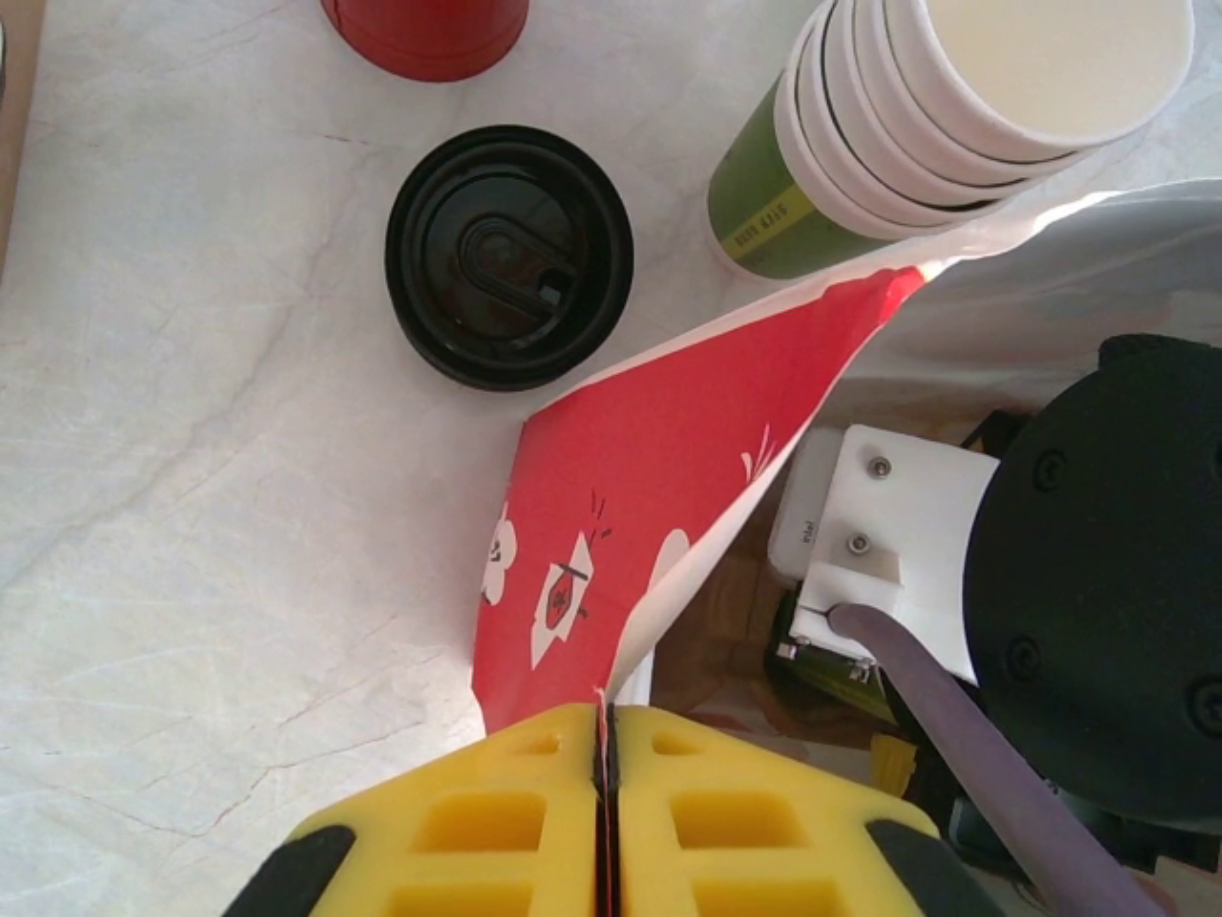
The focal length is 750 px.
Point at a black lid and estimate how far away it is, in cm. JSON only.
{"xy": [510, 234], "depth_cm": 28.0}
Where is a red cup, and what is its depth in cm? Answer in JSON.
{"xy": [422, 39], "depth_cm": 29.5}
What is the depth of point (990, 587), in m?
0.12
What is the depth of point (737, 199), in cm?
30.5
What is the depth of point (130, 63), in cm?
29.6
